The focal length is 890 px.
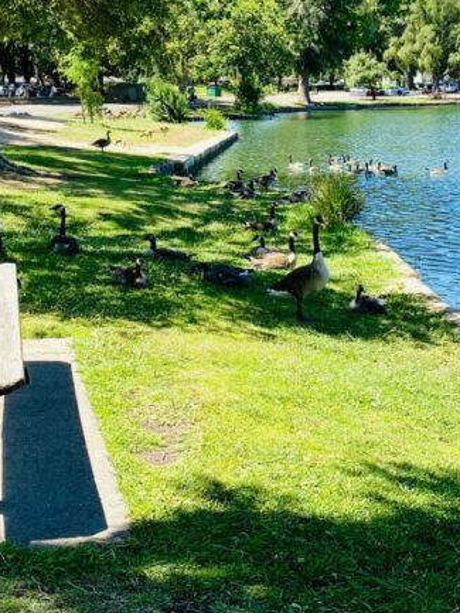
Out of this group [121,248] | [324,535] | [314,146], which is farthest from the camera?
[314,146]

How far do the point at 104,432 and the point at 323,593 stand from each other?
7.49ft

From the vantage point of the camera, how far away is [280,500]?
5.34 metres

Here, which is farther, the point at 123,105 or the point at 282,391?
the point at 123,105

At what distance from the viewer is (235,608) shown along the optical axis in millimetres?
4217

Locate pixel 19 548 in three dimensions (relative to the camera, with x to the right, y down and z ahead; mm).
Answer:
(-1001, 1123, 4591)

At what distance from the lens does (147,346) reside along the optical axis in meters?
8.46

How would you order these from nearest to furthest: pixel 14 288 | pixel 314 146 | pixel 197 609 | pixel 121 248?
pixel 197 609, pixel 14 288, pixel 121 248, pixel 314 146

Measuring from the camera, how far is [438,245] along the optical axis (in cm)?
1825

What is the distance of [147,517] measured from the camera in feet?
16.5

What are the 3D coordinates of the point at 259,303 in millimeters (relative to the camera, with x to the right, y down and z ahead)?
(373, -63, 11128)

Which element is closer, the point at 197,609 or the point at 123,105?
the point at 197,609

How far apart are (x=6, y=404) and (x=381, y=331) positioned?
198 inches

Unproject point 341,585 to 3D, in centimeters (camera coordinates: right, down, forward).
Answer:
(53, 128, 448)

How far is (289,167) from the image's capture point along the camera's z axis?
29.8 m

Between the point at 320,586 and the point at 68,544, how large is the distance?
125 cm

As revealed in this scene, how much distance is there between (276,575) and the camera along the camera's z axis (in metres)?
4.51

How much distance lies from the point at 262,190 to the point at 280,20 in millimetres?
34365

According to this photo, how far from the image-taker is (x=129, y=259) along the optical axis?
12.5 m

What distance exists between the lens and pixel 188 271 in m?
12.3

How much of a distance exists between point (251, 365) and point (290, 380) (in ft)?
1.45

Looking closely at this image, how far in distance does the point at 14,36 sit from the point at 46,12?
1390 millimetres

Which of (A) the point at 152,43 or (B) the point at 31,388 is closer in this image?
(B) the point at 31,388
